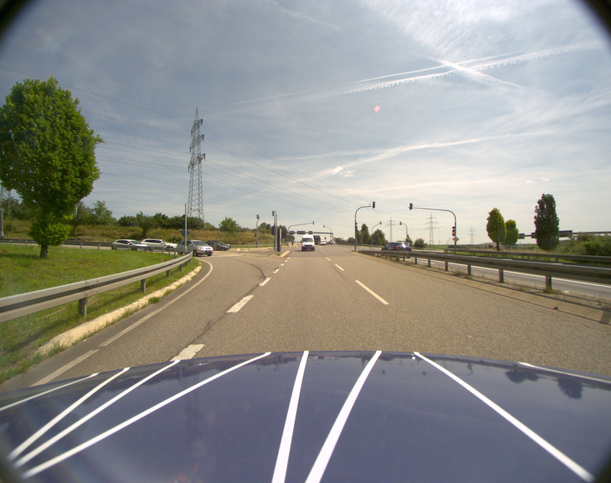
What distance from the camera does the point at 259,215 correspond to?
40589mm

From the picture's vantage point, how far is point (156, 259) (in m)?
18.6

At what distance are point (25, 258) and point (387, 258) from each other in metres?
19.4

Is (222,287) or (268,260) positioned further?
(268,260)

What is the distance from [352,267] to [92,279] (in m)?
12.1

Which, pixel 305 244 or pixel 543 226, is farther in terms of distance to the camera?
pixel 543 226

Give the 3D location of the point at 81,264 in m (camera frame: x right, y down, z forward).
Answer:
(-10.77, 0.98, 10.26)

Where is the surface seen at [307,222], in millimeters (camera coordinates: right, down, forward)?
(208, -5224, 53976)

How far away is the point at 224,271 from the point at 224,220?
58.9 metres

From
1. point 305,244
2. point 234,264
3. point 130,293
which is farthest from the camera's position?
point 305,244

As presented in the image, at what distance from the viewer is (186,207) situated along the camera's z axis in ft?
55.0

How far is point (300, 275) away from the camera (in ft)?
35.0

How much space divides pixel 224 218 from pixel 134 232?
884 inches

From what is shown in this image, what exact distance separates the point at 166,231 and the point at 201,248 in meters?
41.2

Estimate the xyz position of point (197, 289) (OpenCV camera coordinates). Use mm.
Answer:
(-3924, 1630, 7697)

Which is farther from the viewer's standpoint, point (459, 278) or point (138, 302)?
point (459, 278)

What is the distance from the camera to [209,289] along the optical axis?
7.64m

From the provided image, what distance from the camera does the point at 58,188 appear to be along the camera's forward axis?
29.2 ft

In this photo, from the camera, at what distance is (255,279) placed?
9.69 meters

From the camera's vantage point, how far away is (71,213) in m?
9.95

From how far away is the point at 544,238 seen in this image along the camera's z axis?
38887 mm

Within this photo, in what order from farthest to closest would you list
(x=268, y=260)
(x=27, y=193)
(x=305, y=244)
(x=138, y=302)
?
1. (x=305, y=244)
2. (x=268, y=260)
3. (x=27, y=193)
4. (x=138, y=302)

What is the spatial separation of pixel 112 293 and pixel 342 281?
6.93 m
